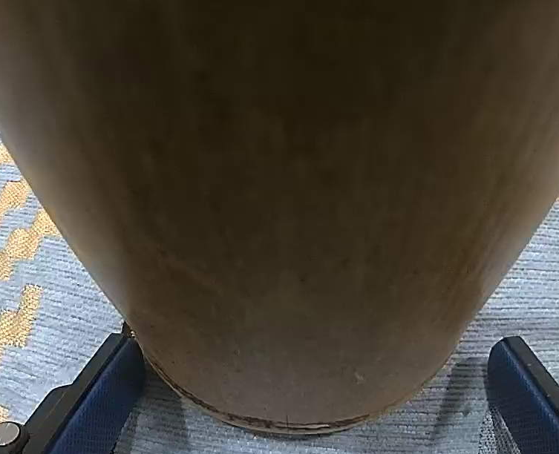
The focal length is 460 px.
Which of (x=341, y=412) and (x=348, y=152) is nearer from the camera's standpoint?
(x=348, y=152)

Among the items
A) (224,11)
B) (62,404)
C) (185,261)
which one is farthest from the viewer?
(62,404)

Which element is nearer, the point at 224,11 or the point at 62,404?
the point at 224,11

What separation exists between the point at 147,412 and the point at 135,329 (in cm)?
3.7

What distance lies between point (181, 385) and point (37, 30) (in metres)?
0.081

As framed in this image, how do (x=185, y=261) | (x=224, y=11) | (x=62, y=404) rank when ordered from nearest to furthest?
(x=224, y=11), (x=185, y=261), (x=62, y=404)

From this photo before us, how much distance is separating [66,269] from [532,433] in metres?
0.133

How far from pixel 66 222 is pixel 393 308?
0.046 meters

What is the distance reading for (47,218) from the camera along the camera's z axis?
0.142 meters

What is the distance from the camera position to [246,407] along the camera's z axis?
0.288ft

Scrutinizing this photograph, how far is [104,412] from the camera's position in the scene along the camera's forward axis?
3.58 inches

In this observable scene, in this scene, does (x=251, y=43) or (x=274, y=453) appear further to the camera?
(x=274, y=453)

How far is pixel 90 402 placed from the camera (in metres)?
0.086

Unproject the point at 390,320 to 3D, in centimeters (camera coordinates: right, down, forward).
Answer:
(1.5, 1.3, 6.2)

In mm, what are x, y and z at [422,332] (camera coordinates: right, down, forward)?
(22, 17, 69)

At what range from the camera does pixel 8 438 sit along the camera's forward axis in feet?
0.227

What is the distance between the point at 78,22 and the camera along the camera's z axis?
0.033 metres

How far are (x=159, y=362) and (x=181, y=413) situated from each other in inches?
0.91

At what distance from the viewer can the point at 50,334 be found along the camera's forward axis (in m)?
0.118

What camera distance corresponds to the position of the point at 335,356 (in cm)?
6.8

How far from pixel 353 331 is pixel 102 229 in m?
0.036

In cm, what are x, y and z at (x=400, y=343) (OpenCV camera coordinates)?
(1.9, 1.8, 6.9)

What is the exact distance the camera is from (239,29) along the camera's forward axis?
0.106 ft
